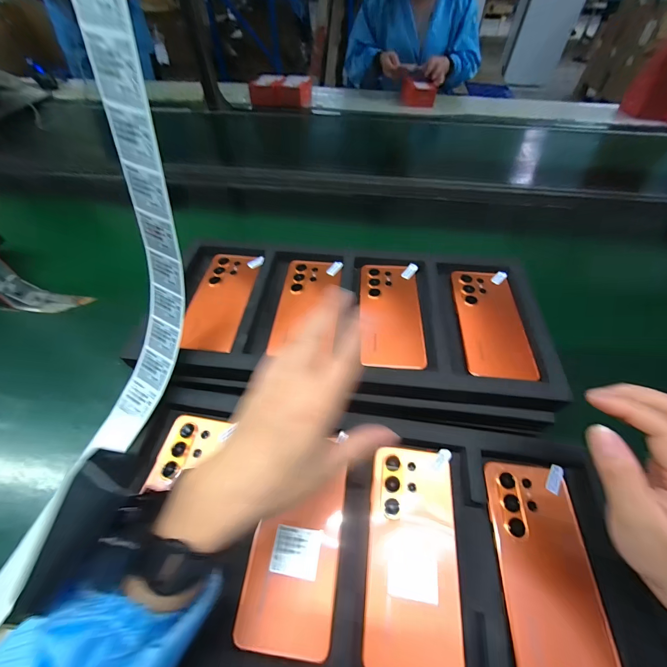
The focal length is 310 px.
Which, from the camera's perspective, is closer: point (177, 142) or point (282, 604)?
point (282, 604)

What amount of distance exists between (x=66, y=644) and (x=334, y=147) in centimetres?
240.1

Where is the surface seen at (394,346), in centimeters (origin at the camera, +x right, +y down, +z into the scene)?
(7.3, 1.6, 36.6)

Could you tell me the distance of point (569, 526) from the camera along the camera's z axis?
11.27 inches

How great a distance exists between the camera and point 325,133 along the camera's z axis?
2.011 metres

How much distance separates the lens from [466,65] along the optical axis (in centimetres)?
118.4

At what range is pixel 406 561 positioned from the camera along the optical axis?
270mm

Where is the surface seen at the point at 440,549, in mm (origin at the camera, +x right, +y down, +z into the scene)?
(96, 193, 274)

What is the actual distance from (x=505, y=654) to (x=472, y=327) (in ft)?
0.972

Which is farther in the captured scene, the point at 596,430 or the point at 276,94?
the point at 276,94

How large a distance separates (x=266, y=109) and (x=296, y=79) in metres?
0.159

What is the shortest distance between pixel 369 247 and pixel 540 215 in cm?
50.6

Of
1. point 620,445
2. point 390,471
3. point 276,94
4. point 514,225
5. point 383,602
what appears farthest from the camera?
point 276,94

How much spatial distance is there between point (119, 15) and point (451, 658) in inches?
19.00

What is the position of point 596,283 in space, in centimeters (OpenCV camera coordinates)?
(62.3, -11.9, 72.4)

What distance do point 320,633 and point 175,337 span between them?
291 millimetres

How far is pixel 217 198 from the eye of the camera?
1.412 meters

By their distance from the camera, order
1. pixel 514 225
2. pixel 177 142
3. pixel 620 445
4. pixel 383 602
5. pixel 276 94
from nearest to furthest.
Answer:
pixel 620 445, pixel 383 602, pixel 514 225, pixel 276 94, pixel 177 142

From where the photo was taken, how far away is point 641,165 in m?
1.143

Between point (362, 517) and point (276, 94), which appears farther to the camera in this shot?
point (276, 94)

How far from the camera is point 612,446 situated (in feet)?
0.625

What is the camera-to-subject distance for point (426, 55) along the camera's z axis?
45.80 inches

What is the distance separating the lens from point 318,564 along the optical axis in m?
0.271
